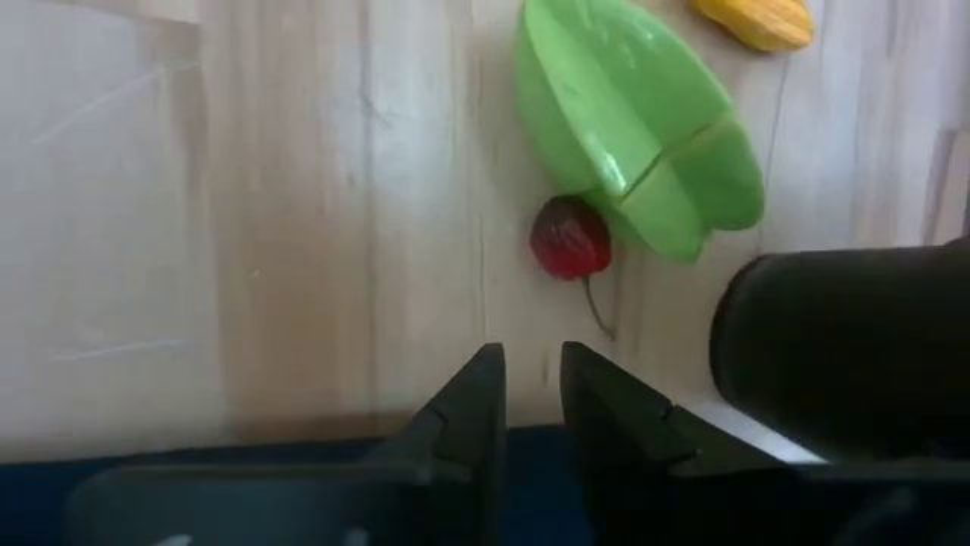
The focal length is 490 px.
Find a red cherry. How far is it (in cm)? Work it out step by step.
Location: (572, 238)
Endpoints: (570, 197), (570, 279)
Size in the image = 279 − 197 = 82 px
Real size ≈ 2.4 cm
Depth = focal length × real size / size in the image = 490 × 2.4 / 82 = 14.3 cm
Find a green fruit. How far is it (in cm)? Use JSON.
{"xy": [638, 123], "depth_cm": 11.7}
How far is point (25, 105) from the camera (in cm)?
9.0
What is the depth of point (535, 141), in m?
0.139
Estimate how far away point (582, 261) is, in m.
0.142
